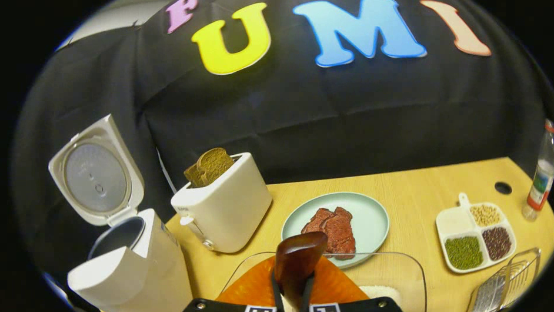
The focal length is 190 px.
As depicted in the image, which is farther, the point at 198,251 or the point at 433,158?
the point at 433,158

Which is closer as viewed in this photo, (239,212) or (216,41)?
(239,212)

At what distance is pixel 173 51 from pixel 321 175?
2.764 ft

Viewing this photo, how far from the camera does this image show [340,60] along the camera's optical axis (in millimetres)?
477

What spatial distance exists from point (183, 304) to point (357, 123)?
25.57 inches

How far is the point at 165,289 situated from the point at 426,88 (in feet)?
2.615

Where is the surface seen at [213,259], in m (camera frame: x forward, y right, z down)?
(0.357, -0.152, 0.261)

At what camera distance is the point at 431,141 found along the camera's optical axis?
448mm

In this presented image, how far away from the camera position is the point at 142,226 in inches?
10.60

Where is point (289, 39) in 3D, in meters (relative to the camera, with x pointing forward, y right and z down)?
(0.495, 0.031, -0.419)

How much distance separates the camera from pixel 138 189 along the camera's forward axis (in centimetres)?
33.6

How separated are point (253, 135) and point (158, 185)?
1.802ft

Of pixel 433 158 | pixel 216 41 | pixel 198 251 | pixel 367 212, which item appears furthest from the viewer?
pixel 216 41

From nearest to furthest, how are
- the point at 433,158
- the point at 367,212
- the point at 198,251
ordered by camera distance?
the point at 367,212
the point at 198,251
the point at 433,158

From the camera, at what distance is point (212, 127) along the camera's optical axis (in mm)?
697

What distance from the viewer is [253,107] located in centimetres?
62.0

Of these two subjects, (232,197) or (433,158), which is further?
(433,158)

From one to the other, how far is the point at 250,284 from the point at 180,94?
2.605 ft

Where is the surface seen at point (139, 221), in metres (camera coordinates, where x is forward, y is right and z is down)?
(0.295, -0.290, 0.140)

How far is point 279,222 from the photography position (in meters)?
0.417

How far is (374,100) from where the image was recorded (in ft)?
1.591

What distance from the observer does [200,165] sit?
1.157 feet

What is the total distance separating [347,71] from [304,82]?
13.4cm
